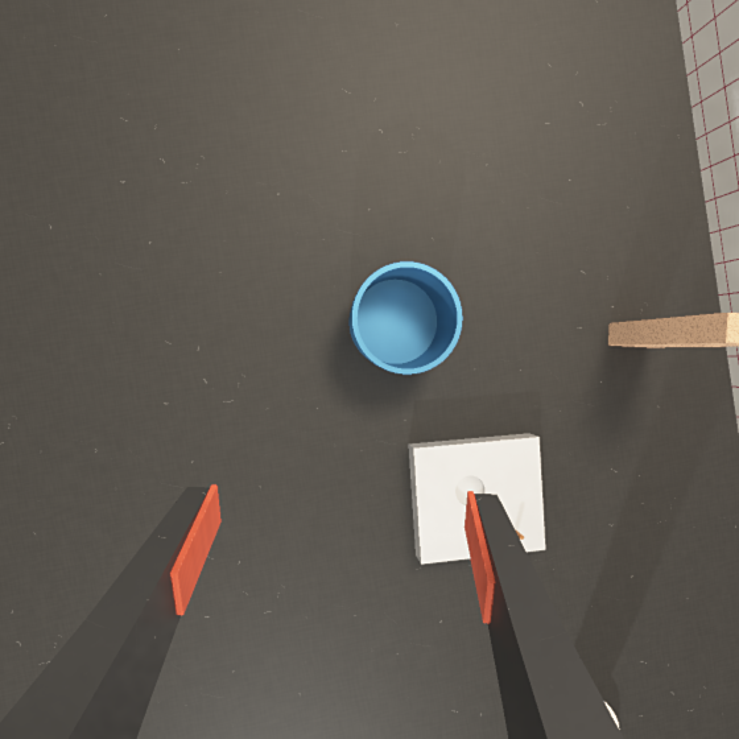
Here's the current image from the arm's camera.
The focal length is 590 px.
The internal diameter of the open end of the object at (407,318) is 80 mm.
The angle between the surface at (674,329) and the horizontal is 90 degrees.
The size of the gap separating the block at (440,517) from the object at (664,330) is 112 mm.
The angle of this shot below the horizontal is 83 degrees.
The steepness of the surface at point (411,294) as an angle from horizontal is 0 degrees.
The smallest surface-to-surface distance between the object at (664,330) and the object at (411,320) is 160 mm.
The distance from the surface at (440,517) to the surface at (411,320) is 175 mm.
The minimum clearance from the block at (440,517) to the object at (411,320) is 68 mm.
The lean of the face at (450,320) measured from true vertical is 3 degrees.
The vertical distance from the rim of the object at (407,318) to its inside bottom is 56 mm.
